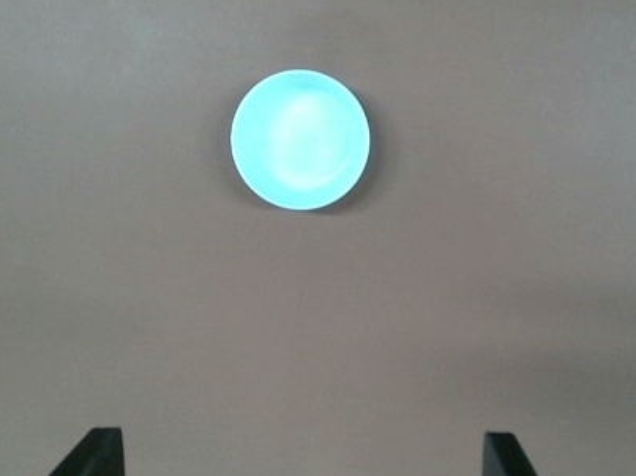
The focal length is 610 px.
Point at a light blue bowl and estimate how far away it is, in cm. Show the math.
Pixel: (302, 130)
Edges: (239, 109), (362, 170)
Size in the image = √((362 − 239)² + (170 − 109)²) = 137 px
Actual size ≈ 12.1 cm
Distance from the camera = focal length × actual size / size in the image = 610 × 12.1 / 137 = 53.9 cm
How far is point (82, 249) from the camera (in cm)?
59.6
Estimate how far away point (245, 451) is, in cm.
62.1
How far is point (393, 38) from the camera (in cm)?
55.2
